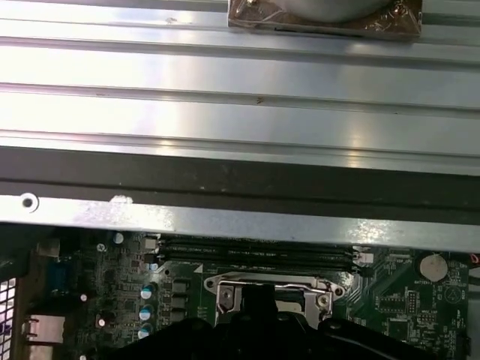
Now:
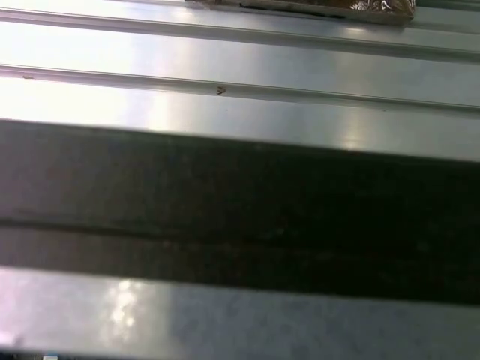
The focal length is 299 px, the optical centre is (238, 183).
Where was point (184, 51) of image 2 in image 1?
[227, 69]
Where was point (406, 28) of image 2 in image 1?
[414, 44]
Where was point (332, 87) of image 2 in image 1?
[353, 95]
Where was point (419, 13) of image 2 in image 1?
[427, 31]
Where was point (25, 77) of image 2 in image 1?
[98, 95]
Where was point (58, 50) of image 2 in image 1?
[126, 71]
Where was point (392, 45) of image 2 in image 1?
[403, 58]
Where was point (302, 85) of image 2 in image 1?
[327, 94]
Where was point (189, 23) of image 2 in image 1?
[233, 46]
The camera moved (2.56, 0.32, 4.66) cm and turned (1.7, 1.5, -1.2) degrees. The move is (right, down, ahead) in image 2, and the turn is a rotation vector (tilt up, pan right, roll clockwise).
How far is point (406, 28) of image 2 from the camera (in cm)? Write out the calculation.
Match in image 1: (414, 44)
Lens distortion: small
Corrected for the turn = (414, 44) rotated by (-1.7, -1.5, 1.2) degrees = (404, 60)
Shift in y = 60 - 28 = 32 px
Pixels from centre = 60 - 183 = -123 px
Depth = (focal length * move down - pixels from centre * move ahead) / shift = (299 * 0.32 - (-123) * 4.66) / 32 = (95.68 - (-573.18)) / 32 = 668.86 / 32 = 20.9 cm
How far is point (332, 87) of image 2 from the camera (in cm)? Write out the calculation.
Match in image 1: (353, 95)
Lens distortion: small
Corrected for the turn = (353, 95) rotated by (-1.7, -1.5, 1.2) degrees = (345, 108)
Shift in y = 108 - 87 = 21 px
Pixels from centre = 108 - 183 = -75 px
Depth = (focal length * move down - pixels from centre * move ahead) / shift = (299 * 0.32 - (-75) * 4.66) / 21 = (95.68 - (-349.5)) / 21 = 445.18 / 21 = 21.2 cm
